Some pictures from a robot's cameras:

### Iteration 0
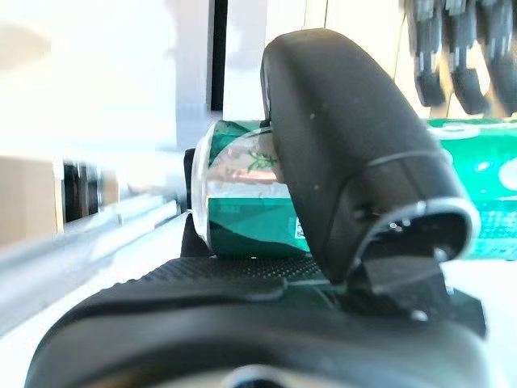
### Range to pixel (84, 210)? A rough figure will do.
38 cm

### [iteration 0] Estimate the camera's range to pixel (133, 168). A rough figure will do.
31 cm


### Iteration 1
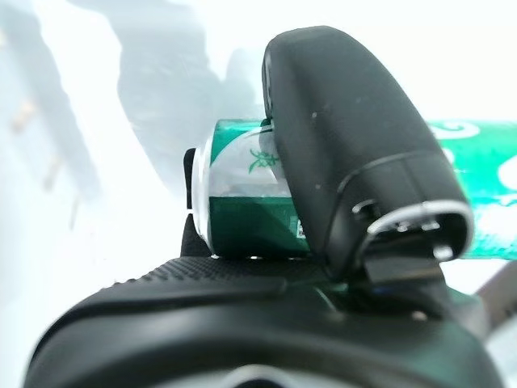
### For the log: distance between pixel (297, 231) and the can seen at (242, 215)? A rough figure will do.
2 cm

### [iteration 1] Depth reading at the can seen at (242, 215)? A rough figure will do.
8 cm

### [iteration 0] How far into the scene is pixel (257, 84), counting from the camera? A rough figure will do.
25 cm

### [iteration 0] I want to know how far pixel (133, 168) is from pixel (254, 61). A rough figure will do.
19 cm

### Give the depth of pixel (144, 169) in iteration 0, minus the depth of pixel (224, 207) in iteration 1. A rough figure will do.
23 cm

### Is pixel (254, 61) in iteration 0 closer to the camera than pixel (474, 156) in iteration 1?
No

